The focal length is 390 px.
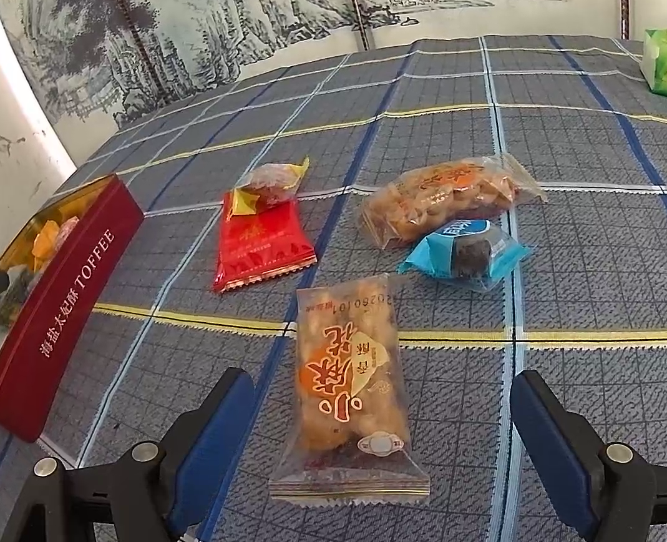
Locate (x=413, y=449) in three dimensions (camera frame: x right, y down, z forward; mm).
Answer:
(27, 64, 125)

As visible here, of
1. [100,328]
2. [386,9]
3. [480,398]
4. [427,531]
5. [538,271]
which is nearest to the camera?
[427,531]

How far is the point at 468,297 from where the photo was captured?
0.536ft

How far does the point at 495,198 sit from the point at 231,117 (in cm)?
39.3

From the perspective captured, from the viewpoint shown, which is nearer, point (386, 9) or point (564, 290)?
point (564, 290)

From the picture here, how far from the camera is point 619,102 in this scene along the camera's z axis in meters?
0.247

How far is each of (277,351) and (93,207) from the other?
0.712 feet

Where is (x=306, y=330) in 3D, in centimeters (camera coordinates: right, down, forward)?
(-1.2, 2.5, 15.8)

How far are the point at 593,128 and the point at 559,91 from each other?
0.273 ft

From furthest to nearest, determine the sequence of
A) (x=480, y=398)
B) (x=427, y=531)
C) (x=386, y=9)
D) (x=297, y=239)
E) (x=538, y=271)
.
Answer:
(x=386, y=9), (x=297, y=239), (x=538, y=271), (x=480, y=398), (x=427, y=531)

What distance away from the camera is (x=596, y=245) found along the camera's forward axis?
0.157 metres

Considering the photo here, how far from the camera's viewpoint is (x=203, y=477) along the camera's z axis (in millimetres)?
73

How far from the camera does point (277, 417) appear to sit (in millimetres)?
151

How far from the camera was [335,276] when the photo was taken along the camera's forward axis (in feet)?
0.653

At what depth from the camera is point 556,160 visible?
0.213 meters

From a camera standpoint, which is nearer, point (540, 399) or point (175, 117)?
point (540, 399)

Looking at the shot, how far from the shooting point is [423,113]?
30.2cm

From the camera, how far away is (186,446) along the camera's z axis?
7.5 cm

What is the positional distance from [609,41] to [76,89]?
47.48 inches

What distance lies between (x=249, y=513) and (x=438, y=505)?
71mm

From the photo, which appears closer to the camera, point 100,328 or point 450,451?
point 450,451

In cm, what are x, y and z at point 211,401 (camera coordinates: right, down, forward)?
(-3.2, 3.3, 9.1)

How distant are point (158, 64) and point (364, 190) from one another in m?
0.785
